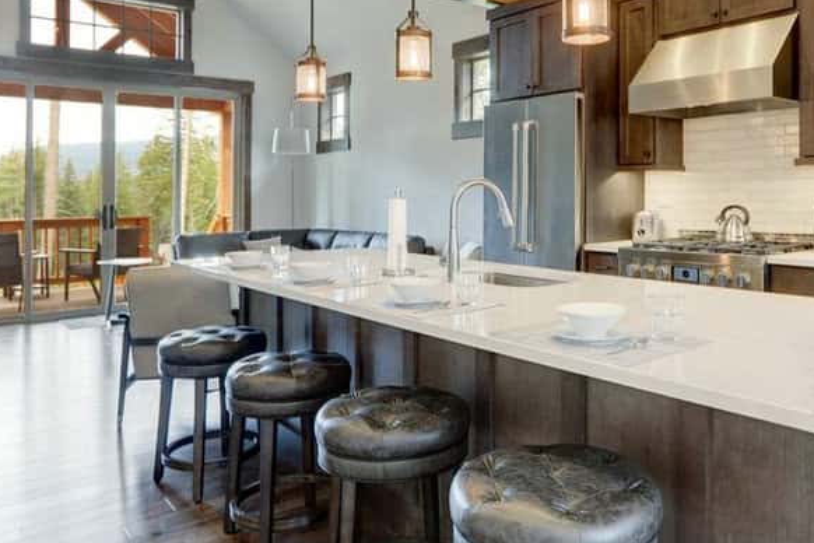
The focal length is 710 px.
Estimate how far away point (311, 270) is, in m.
2.710
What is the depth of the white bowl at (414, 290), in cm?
202.7
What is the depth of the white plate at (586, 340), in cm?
153.8
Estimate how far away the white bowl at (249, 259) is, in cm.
314.6
